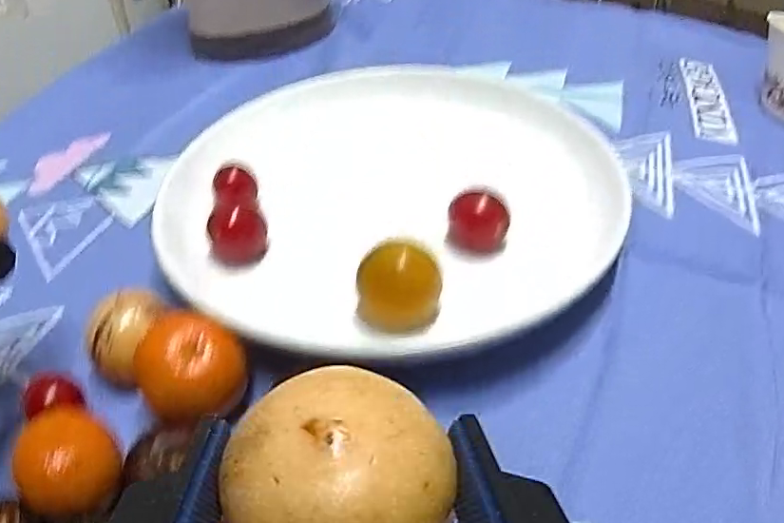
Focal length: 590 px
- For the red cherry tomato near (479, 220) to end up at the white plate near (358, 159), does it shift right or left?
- left
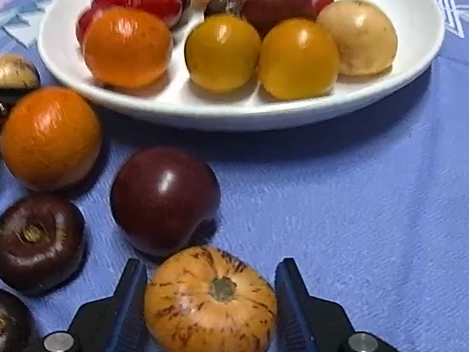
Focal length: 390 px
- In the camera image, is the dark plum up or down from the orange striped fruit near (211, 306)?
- up
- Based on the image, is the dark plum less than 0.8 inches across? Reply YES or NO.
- NO
